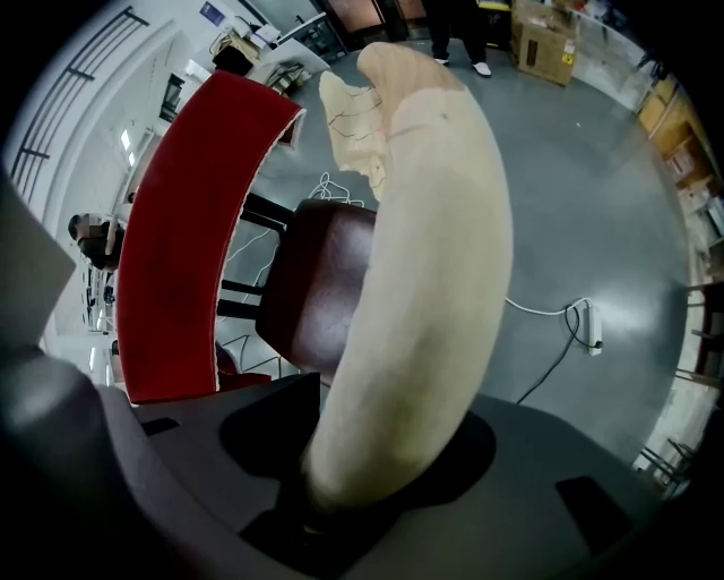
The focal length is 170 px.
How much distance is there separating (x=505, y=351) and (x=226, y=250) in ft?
3.074

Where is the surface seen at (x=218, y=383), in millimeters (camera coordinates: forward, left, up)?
(317, 333, -217)

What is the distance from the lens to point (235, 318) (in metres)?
1.156

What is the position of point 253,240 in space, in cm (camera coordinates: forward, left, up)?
(115.5, 78.4, 39.9)

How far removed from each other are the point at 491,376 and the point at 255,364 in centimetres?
133.8

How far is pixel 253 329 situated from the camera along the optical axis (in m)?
1.069

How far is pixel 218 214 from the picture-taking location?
25.9 cm

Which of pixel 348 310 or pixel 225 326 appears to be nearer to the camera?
pixel 348 310

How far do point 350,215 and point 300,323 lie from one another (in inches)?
10.45

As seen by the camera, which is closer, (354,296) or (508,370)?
(354,296)

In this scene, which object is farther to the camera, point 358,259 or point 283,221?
point 283,221

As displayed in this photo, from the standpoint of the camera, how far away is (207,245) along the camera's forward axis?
0.260 metres

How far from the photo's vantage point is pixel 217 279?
0.305 m

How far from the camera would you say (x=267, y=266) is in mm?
1054

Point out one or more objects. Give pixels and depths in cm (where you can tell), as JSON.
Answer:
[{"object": "white cable", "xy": [552, 313]}, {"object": "pale wooden backrest", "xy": [436, 261]}, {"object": "dark brown seat", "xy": [322, 284], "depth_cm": 36.2}]

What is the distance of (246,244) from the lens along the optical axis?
1191 millimetres

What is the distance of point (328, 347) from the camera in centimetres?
34.2

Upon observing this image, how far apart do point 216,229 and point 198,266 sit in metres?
0.080
